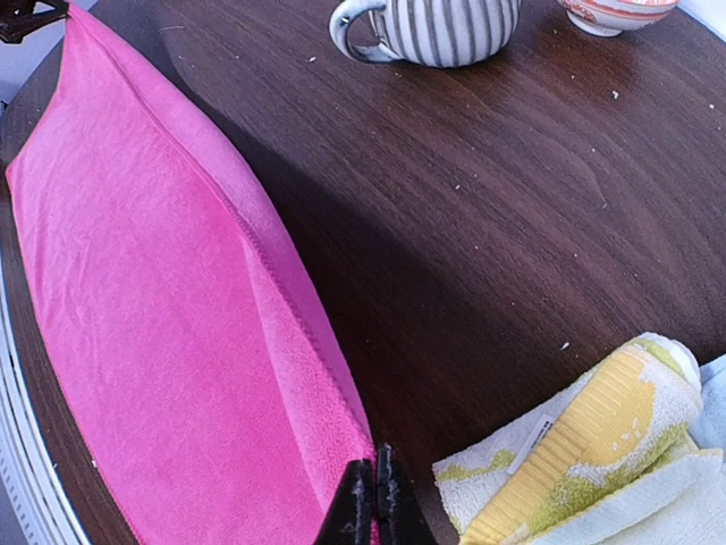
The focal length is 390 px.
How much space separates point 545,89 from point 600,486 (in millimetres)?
230

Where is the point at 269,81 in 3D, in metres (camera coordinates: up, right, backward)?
(0.148, -0.078, -0.271)

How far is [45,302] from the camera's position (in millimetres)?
280

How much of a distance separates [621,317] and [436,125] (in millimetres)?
157

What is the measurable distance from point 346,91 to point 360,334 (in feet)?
0.544

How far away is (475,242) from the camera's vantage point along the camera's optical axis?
0.204m

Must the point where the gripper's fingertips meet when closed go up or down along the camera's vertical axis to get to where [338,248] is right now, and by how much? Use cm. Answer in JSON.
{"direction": "up", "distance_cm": 6.7}

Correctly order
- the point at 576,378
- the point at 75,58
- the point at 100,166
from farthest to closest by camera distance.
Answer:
1. the point at 75,58
2. the point at 100,166
3. the point at 576,378

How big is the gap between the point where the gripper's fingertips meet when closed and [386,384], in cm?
10.4

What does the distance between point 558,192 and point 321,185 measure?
0.143 meters

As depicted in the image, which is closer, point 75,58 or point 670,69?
point 670,69

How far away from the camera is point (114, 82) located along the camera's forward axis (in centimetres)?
32.7

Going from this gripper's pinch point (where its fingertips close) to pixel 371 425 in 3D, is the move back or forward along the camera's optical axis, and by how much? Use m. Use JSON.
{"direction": "forward", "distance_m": 0.100}

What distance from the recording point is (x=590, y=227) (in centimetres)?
19.0

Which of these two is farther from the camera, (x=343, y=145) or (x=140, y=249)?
(x=140, y=249)

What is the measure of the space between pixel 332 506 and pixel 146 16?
563 mm

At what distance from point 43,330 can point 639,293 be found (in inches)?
18.57

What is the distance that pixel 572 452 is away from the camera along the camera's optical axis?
0.130 m

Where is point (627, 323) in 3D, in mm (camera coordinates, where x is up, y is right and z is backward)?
(-28, 139, -173)

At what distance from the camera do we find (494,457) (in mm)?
150

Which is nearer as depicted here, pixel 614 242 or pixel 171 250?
pixel 614 242

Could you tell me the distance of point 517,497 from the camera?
0.130 meters

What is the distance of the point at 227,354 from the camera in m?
0.220

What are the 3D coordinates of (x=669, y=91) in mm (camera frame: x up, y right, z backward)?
(127, 215, -195)

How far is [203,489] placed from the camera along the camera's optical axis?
20.3 centimetres

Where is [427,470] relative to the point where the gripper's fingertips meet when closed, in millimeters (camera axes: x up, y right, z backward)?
(-49, 29, -88)

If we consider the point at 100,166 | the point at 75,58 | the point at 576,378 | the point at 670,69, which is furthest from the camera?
the point at 75,58
